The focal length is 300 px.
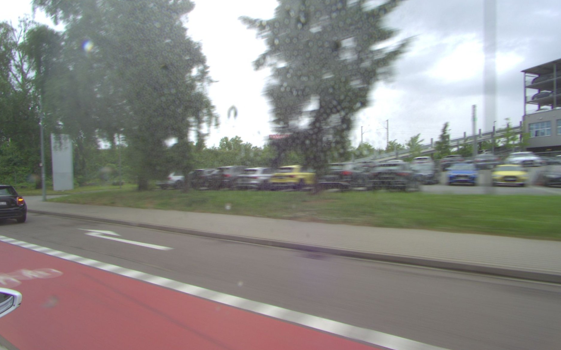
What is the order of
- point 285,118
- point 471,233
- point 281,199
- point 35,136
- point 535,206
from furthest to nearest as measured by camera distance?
point 35,136 → point 281,199 → point 285,118 → point 535,206 → point 471,233

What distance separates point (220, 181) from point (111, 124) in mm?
6785

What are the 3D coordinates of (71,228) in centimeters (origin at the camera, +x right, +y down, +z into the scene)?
(-663, 165, 943)

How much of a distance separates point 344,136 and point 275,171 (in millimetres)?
2822

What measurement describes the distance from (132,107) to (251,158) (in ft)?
141

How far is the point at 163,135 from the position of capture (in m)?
13.9

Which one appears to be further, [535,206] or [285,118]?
[285,118]

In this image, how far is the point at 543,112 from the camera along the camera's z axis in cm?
6245

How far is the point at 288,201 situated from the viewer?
11.0 meters

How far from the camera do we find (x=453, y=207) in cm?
823

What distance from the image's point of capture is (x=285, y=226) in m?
8.47

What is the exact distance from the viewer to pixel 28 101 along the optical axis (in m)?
29.3

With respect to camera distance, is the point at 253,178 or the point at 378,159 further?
the point at 378,159

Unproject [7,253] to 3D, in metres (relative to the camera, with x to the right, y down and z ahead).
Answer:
(-5.80, 1.60, 6.34)

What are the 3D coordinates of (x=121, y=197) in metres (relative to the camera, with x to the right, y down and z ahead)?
(-8.97, 1.21, 16.77)

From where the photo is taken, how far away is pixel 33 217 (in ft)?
40.2

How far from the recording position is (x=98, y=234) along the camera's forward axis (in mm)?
8409

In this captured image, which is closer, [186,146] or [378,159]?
[186,146]

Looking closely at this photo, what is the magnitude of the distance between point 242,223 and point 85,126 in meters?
13.5

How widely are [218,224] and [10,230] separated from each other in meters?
6.37

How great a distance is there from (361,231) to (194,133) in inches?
459

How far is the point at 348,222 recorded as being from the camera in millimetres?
8428

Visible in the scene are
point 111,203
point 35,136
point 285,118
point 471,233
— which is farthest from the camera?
point 35,136
